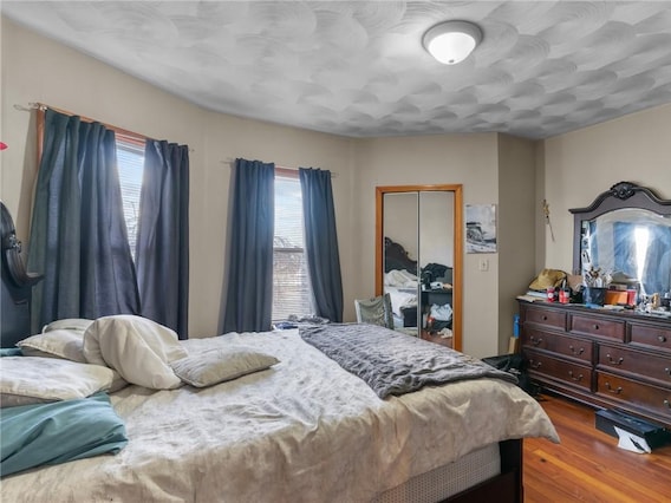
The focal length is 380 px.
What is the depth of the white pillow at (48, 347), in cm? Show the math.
Edge pixels: (18, 343), (83, 348)
Real size ≈ 26.6 cm
Apparent size = sqrt((83 - 18)^2 + (348 - 343)^2) = 65 px
Distance from the camera = focal length * real size / apparent size = 380 * 26.6 / 65 = 155.5 cm
